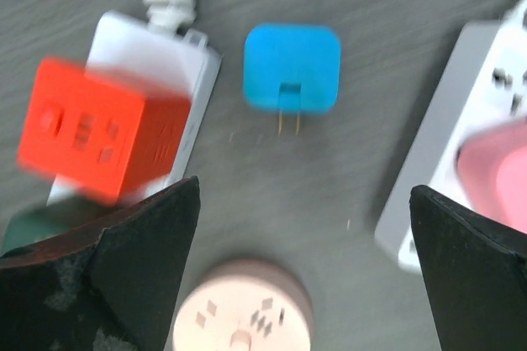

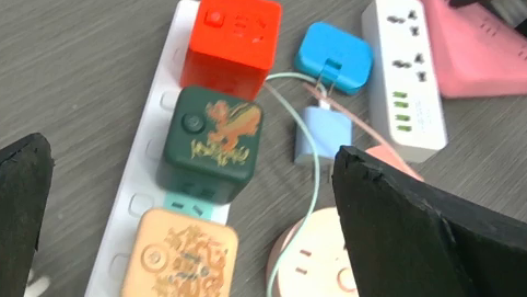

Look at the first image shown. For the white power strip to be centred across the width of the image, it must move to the right.
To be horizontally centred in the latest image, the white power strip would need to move left.
